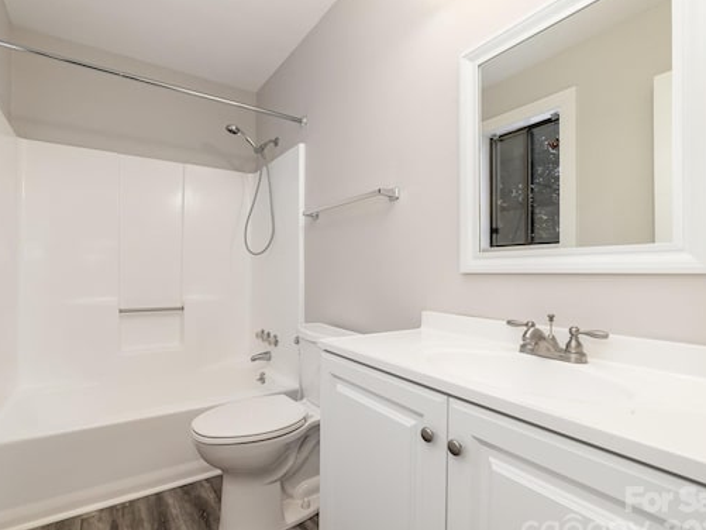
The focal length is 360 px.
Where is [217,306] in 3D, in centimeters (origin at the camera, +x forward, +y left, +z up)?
(263, 102, -31)

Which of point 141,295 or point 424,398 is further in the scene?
point 141,295

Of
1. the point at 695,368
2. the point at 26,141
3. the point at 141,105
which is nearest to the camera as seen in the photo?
the point at 695,368

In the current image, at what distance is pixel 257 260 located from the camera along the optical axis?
2.69 meters

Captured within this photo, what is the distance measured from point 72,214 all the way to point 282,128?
1425 mm

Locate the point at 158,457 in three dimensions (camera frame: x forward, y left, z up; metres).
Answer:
(1.66, 0.94, -0.92)

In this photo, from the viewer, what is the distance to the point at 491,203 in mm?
1230

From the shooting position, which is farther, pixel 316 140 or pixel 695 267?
pixel 316 140

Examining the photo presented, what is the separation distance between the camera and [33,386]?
1931 millimetres

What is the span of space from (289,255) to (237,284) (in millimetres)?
702

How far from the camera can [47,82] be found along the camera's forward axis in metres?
2.08

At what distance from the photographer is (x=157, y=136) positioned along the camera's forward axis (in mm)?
2462

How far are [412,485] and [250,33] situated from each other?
2.40 meters

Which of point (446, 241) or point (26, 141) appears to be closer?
point (446, 241)

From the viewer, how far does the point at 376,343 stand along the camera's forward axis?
1120 millimetres

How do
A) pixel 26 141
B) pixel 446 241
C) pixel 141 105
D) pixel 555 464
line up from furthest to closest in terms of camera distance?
pixel 141 105
pixel 26 141
pixel 446 241
pixel 555 464

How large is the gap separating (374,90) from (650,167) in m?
1.09

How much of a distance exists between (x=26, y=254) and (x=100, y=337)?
0.64 m

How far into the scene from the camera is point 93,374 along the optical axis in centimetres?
213

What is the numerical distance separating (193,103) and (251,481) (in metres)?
2.48

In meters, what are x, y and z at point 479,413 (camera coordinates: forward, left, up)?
(0.72, -0.24, -0.28)

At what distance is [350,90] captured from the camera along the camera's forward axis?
178 centimetres

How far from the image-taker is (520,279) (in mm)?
1116
